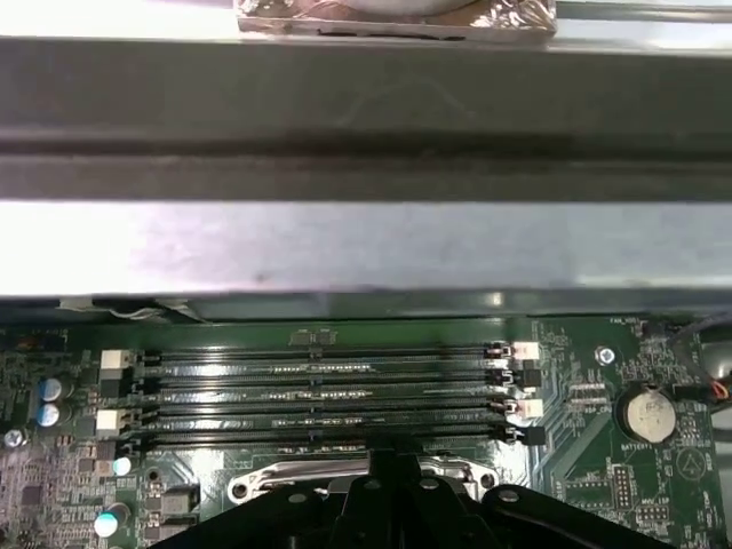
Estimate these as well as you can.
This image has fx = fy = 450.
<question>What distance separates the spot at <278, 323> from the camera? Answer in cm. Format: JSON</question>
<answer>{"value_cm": 18.1}</answer>
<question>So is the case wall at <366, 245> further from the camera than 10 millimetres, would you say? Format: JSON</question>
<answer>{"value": true}</answer>
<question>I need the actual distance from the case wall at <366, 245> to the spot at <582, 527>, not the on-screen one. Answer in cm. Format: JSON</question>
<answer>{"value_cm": 9.3}</answer>
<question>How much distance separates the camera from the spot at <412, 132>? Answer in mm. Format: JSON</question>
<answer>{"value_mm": 33}</answer>
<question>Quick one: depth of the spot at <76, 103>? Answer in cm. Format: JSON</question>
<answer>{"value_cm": 3.2}</answer>
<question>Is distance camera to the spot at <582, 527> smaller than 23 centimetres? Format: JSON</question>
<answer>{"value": true}</answer>
